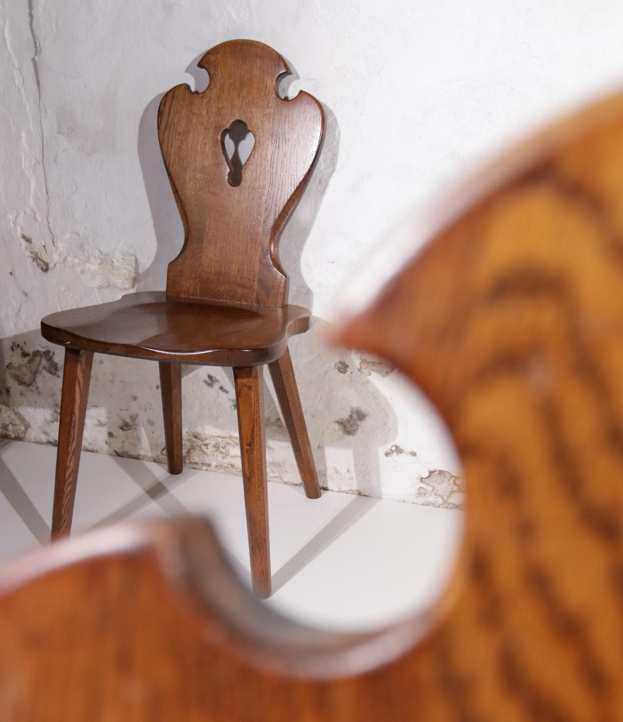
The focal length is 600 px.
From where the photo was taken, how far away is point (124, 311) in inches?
53.3

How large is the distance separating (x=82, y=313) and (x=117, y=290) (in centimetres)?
47

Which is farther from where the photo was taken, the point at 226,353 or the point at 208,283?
the point at 208,283

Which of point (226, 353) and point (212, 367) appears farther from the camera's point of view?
point (212, 367)

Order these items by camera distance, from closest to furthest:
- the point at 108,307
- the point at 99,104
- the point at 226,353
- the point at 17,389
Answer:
the point at 226,353 → the point at 108,307 → the point at 99,104 → the point at 17,389

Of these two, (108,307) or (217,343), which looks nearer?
(217,343)

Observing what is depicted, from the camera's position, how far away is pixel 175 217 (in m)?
1.67

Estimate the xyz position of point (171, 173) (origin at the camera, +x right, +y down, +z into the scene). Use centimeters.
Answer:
(-36, -48, 153)

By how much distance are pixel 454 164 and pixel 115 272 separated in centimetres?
100

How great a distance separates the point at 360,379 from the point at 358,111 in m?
0.69

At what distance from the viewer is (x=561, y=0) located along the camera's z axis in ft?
4.26

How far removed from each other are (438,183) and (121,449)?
4.13ft

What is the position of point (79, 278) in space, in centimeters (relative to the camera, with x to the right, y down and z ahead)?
(-69, -25, 180)

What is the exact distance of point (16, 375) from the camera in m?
1.96

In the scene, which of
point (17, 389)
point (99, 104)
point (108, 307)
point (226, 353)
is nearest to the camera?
point (226, 353)

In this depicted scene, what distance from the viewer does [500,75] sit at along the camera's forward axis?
1372 mm

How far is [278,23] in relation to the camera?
1.48m

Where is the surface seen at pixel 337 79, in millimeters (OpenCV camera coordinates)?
(64, -689, 1473)

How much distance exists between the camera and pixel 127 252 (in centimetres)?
174

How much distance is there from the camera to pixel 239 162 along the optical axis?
1.58 m

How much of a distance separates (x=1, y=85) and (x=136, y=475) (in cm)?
118

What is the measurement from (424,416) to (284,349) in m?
0.60

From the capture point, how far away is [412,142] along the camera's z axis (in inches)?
57.6
